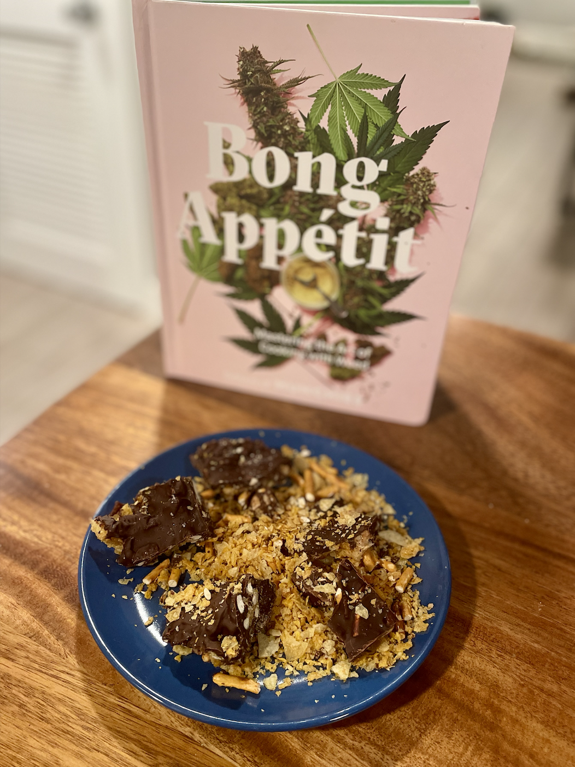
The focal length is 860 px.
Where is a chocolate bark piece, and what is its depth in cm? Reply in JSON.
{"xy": [158, 521], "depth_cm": 50.6}
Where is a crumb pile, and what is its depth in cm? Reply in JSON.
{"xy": [274, 565], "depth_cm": 50.6}
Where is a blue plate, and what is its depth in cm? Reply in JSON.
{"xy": [195, 674], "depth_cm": 46.1}
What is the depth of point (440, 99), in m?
0.52
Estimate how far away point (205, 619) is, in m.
0.47
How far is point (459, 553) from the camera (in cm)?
55.2
